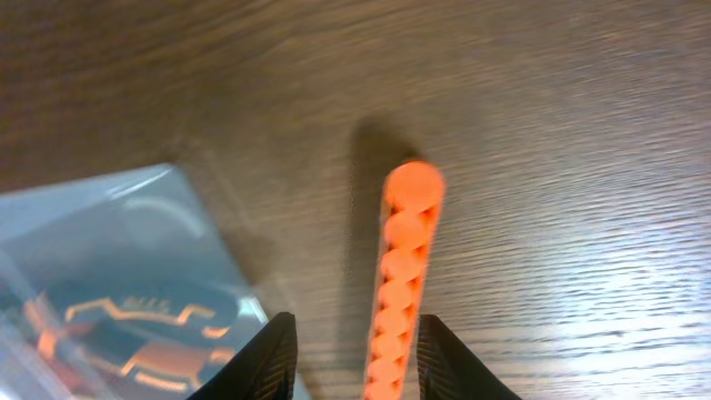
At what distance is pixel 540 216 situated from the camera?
5.64 inches

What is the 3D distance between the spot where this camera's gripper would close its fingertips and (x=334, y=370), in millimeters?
103

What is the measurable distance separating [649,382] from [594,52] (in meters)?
0.144

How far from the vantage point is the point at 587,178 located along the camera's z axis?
0.136 meters

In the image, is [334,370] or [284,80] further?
[334,370]

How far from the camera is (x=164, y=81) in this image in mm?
151

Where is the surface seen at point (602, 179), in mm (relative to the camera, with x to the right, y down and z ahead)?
(95, -7, 136)

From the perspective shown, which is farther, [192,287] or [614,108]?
[192,287]

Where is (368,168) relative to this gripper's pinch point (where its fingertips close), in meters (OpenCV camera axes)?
(0.007, -0.047, 0.053)

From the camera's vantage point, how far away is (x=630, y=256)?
142 millimetres

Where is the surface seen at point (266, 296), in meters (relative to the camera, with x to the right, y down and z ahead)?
(-0.042, 0.047, 0.175)

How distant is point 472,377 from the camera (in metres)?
0.061

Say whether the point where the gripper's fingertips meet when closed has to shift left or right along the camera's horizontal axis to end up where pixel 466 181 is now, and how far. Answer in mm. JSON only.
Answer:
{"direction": "right", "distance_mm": 46}

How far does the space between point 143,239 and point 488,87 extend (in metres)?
0.170

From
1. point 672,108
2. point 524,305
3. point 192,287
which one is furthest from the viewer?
point 192,287

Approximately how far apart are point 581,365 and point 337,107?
6.15 inches

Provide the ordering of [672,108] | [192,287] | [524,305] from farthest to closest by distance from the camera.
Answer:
[192,287]
[524,305]
[672,108]

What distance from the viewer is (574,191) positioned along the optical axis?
0.138 metres

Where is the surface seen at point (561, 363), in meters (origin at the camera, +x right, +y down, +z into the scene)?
(0.095, 0.075, 0.161)

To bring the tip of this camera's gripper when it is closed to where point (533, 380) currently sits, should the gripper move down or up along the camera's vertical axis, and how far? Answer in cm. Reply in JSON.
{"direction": "down", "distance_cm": 5.0}

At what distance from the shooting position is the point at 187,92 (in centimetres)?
15.1

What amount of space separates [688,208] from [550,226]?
48 millimetres

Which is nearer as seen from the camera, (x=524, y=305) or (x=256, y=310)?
(x=524, y=305)

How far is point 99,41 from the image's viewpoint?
15.0 centimetres

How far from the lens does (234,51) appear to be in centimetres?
14.2

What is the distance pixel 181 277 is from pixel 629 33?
0.209 m

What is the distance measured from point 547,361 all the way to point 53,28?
0.853 feet
